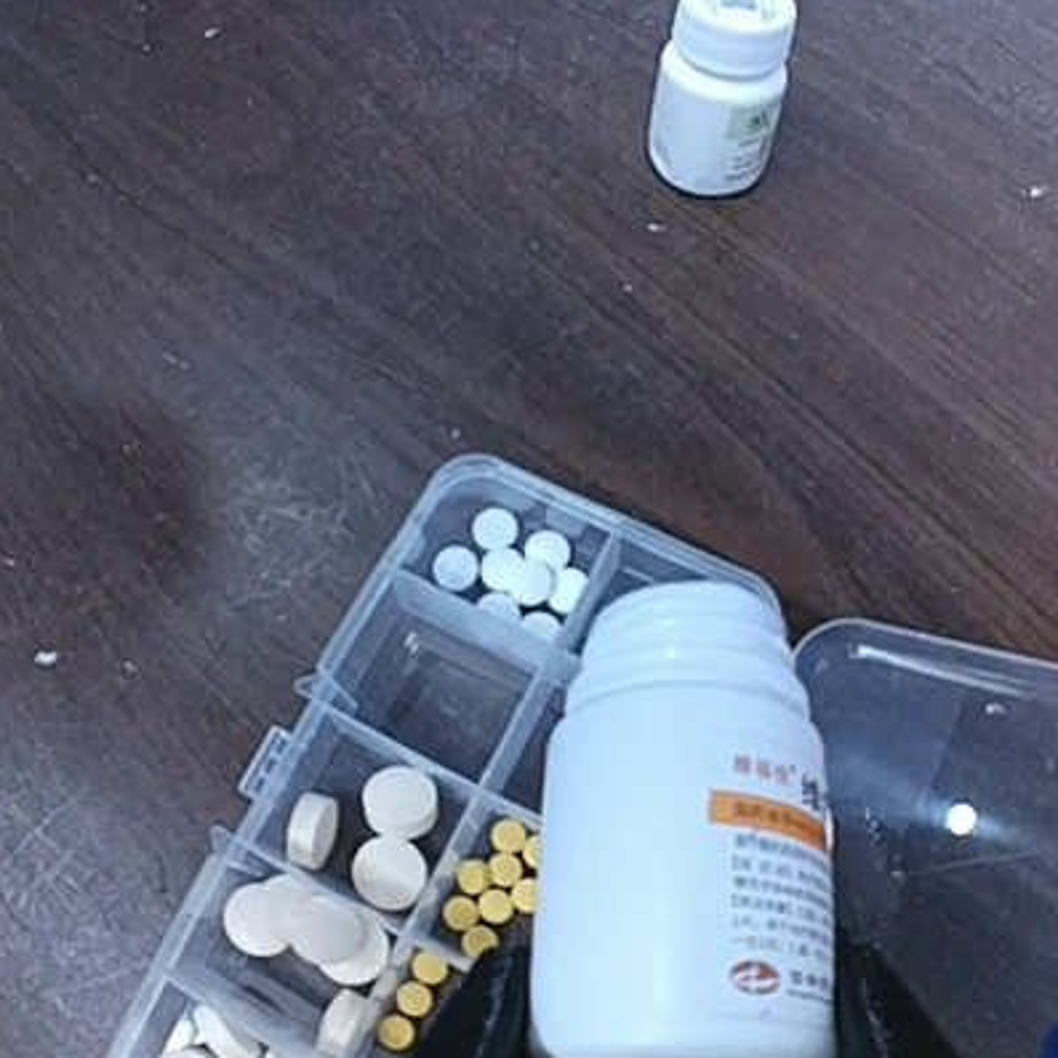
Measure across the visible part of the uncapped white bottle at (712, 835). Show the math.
Actual size ~ 3.0 cm
Opposite edges: (542, 838), (830, 834)
Apparent size = sqrt((830 - 542)**2 + (838 - 834)**2) = 288 px
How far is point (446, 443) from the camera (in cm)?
17.4
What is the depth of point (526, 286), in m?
0.194
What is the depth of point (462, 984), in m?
0.081
